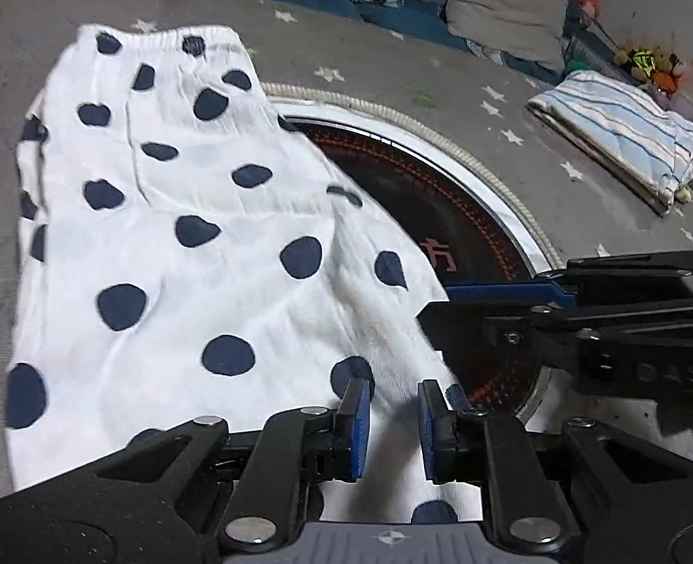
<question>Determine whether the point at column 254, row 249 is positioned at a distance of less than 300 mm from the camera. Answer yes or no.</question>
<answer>yes</answer>
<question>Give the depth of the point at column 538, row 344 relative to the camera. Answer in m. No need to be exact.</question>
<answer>0.15 m</answer>
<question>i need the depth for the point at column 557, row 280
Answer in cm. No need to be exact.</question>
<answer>20 cm</answer>
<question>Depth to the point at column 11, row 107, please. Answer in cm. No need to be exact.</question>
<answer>22 cm</answer>
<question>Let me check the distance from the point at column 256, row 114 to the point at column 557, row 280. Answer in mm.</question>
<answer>184 mm</answer>
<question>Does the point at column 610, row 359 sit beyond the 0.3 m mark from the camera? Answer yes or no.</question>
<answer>no</answer>
